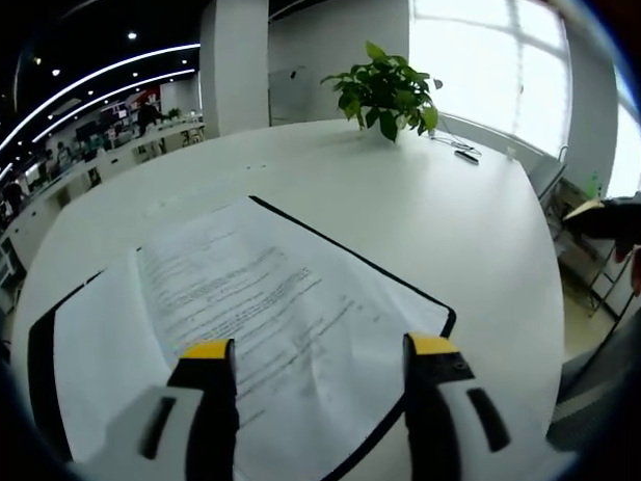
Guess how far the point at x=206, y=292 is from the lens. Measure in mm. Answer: roughly 166 mm
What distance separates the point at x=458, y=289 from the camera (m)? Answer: roughly 0.185 m
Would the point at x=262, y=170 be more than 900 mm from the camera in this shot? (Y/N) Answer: N
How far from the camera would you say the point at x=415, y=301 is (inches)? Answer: roughly 6.3 in
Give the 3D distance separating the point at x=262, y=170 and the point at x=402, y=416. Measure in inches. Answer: roughly 17.7 in
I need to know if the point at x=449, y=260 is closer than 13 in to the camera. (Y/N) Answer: Y
